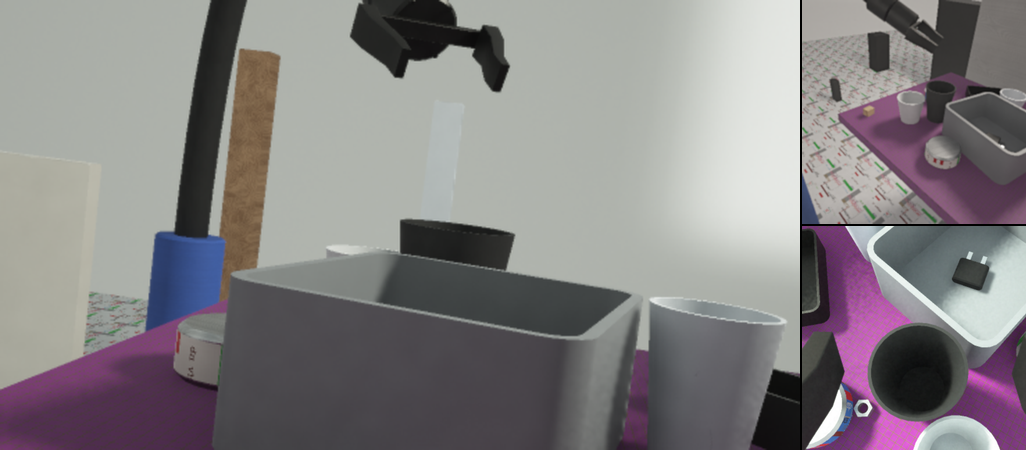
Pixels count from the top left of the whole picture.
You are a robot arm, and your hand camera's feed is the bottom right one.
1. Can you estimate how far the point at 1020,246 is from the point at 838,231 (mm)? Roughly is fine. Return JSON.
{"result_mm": 285}
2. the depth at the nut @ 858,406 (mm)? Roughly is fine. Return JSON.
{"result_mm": 322}
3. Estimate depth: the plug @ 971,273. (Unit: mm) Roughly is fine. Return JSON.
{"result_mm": 367}
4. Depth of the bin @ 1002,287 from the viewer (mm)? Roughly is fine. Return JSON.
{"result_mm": 372}
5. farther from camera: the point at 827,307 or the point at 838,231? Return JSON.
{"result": "point at 838,231"}
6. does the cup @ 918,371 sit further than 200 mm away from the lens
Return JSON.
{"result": true}
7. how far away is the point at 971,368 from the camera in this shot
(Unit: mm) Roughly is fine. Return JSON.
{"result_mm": 337}
